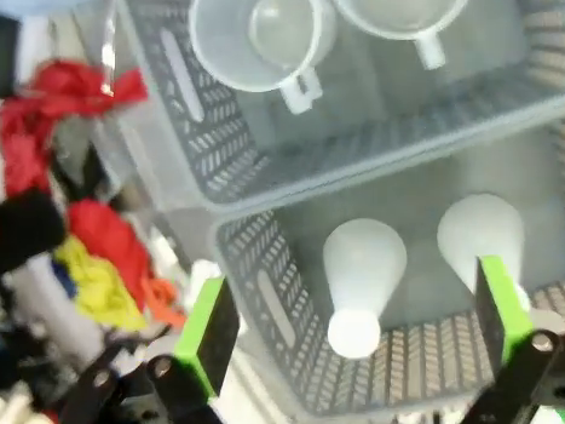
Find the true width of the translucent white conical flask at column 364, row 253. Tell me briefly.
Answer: Somewhere near 5.8 centimeters.
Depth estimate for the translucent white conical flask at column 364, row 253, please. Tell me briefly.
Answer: About 38.3 centimeters.
